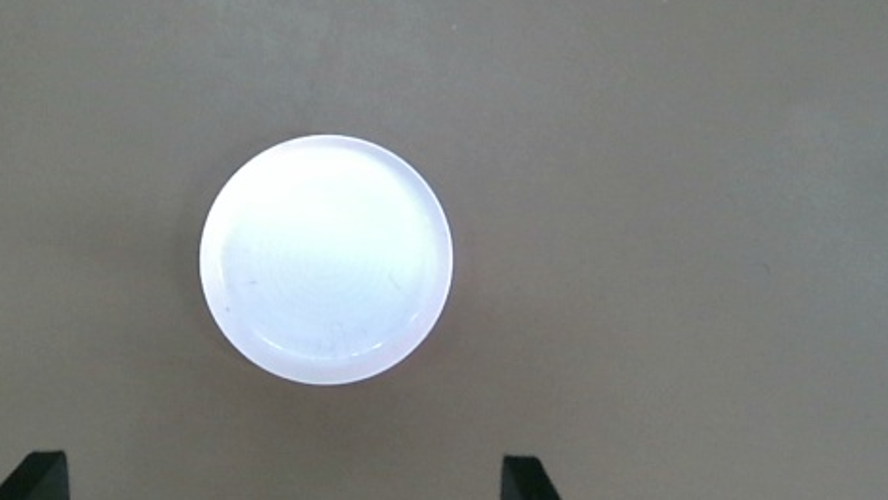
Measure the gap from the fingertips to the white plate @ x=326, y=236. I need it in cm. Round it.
approx 39 centimetres

